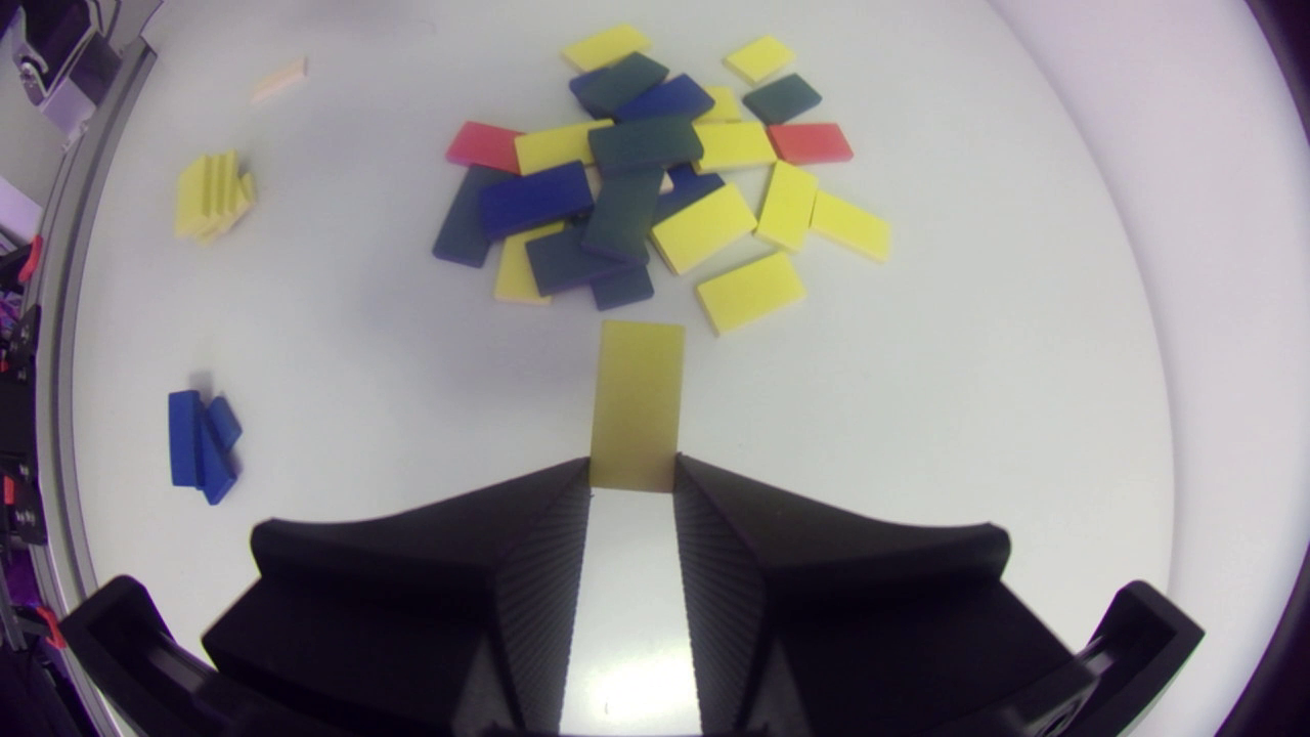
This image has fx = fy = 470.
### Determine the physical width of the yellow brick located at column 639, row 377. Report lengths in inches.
1.0 inches.

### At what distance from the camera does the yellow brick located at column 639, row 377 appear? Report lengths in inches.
5.3 inches.

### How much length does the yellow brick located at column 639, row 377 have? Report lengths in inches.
1.9 inches.

